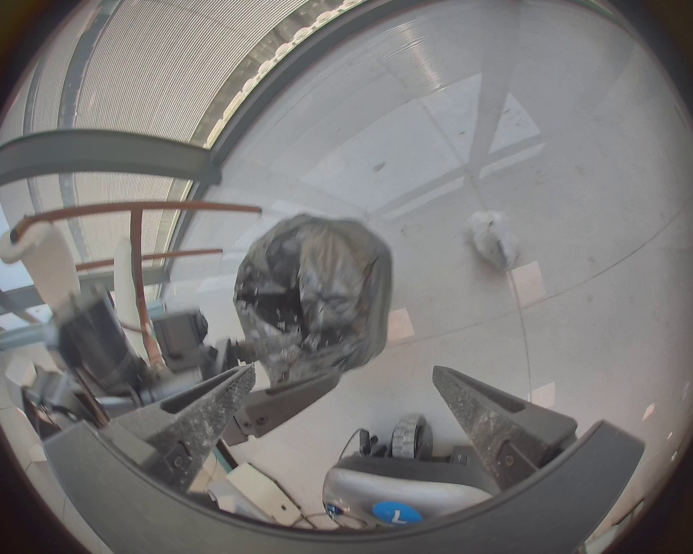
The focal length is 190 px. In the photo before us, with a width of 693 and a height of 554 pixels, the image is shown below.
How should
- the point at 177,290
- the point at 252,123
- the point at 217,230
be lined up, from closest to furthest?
the point at 252,123
the point at 217,230
the point at 177,290

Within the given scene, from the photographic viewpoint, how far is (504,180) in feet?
0.839

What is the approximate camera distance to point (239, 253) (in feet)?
2.264

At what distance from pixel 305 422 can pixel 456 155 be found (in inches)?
37.18

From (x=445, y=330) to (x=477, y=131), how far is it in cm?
41.5

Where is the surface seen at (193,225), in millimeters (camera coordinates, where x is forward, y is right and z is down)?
(965, -963, -333)

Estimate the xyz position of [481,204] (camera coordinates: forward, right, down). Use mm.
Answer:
(288, 259, -139)

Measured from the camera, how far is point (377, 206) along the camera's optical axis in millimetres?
393

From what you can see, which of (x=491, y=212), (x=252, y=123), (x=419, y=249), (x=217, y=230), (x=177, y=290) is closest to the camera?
(x=491, y=212)

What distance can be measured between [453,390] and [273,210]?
618mm

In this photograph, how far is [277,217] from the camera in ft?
1.809

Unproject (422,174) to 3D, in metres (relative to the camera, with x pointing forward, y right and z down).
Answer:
(0.334, 0.158, -0.211)

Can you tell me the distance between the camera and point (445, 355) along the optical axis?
14.09 inches

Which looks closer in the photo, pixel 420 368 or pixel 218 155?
pixel 420 368

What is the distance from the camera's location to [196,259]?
972 mm

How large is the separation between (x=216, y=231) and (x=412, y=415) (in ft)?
3.509

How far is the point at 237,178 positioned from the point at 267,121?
25.8cm

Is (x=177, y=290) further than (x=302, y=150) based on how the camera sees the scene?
Yes

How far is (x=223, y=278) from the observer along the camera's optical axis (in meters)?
0.786

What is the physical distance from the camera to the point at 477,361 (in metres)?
0.323

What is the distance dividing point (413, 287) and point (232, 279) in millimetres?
728

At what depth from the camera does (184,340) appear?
4.42 inches

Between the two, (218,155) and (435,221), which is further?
(218,155)
